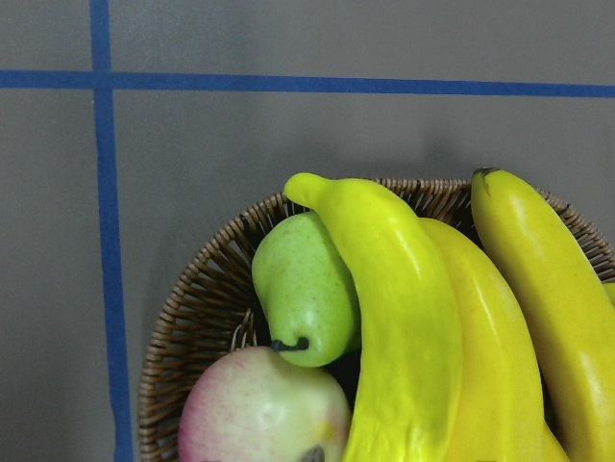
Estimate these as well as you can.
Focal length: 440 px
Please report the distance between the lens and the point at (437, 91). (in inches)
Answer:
about 12.2 inches
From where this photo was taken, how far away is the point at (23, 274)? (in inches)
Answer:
about 9.3 inches
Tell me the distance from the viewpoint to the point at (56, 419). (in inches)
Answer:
about 9.3 inches
